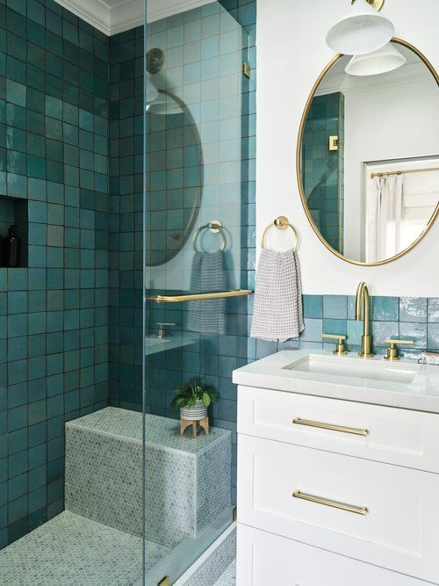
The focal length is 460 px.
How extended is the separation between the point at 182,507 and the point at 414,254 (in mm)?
1177

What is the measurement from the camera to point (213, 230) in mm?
1693

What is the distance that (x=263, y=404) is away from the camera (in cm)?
139

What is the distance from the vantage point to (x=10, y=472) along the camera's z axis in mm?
1904

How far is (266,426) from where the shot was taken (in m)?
1.38

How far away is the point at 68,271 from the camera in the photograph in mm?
2139

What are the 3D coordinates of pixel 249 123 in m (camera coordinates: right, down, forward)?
(0.13, -0.70, 1.90)

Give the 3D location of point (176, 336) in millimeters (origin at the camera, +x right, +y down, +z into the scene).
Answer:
(-136, 140, 1467)

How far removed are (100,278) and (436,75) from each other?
1.66 metres

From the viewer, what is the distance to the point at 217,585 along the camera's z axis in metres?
1.68

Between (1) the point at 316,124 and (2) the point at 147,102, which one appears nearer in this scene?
(2) the point at 147,102

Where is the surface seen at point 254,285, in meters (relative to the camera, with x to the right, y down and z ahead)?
(0.15, -0.03, 1.92)

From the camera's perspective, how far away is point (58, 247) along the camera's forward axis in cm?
209

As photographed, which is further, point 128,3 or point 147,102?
point 128,3

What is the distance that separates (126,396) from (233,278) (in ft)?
2.95

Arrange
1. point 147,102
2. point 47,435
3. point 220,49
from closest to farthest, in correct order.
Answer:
1. point 147,102
2. point 220,49
3. point 47,435

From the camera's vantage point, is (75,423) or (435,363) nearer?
(435,363)

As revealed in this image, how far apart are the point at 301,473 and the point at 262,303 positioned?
691 millimetres

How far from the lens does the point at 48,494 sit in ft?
6.79

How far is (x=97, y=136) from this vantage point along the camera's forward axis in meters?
2.28

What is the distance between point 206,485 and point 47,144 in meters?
1.58

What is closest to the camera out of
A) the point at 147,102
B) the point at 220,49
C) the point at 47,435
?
the point at 147,102

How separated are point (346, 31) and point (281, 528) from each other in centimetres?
164
